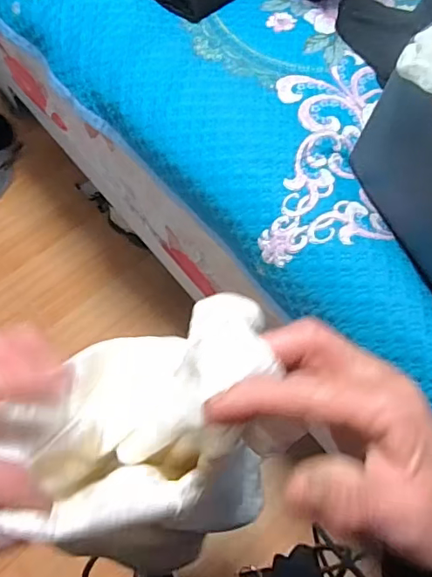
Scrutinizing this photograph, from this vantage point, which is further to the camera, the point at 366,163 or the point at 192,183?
the point at 192,183

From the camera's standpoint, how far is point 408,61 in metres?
0.467

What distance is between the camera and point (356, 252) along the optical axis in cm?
59.8

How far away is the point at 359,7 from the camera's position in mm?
718

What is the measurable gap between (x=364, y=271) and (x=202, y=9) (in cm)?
44.4

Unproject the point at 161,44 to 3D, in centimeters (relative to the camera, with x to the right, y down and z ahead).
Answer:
(-7.9, -34.8, 70.4)

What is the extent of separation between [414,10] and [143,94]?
0.414 metres

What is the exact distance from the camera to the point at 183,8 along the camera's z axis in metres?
0.713

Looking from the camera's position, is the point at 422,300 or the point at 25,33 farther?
the point at 25,33

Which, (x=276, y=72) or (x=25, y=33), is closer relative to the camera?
(x=276, y=72)

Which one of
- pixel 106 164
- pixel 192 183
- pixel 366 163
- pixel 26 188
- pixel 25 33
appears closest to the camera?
pixel 366 163

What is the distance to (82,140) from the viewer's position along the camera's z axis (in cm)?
100.0

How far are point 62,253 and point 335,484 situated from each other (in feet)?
4.256

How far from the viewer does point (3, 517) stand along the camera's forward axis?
6.60 inches

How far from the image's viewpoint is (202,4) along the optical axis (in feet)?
2.327

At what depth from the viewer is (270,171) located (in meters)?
0.638

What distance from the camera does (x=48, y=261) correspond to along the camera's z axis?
1384 millimetres

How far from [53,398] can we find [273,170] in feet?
1.573

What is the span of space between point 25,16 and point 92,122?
20.2 cm

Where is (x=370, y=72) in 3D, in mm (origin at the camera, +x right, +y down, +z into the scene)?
(212, -297, 682)

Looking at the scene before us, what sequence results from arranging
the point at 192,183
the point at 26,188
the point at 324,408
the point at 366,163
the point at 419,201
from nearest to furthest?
the point at 324,408, the point at 419,201, the point at 366,163, the point at 192,183, the point at 26,188

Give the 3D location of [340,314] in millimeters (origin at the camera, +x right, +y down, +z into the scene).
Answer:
(147, 28, 618)

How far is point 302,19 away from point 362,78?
0.448 feet
